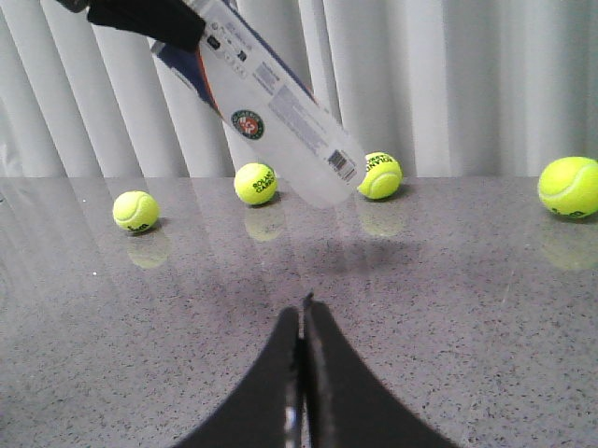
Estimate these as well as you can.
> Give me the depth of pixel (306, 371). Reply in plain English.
Pixel (306, 371) lies at roughly 3.6 in from the camera.
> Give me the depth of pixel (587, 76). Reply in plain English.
Pixel (587, 76) lies at roughly 23.0 in from the camera.
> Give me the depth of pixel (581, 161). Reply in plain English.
Pixel (581, 161) lies at roughly 19.2 in from the camera.
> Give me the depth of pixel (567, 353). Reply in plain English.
Pixel (567, 353) lies at roughly 13.0 in from the camera.
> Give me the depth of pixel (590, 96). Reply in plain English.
Pixel (590, 96) lies at roughly 23.3 in from the camera.
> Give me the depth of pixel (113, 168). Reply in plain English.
Pixel (113, 168) lies at roughly 44.0 in from the camera.
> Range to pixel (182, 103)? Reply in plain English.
Pixel (182, 103) appears at a camera distance of 36.1 in.
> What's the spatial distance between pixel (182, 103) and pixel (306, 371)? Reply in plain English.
From pixel (182, 103) to pixel (306, 371) it is 35.1 in.
